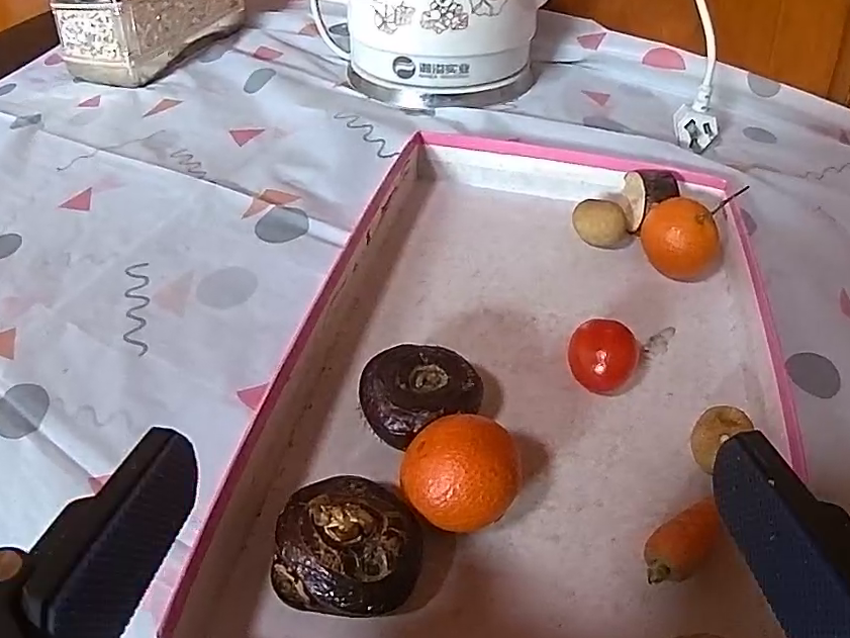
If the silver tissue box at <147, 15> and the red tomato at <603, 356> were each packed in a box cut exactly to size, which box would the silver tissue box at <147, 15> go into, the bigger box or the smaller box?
the bigger box
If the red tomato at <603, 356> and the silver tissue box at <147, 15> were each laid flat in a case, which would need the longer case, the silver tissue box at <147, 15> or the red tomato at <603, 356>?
the silver tissue box
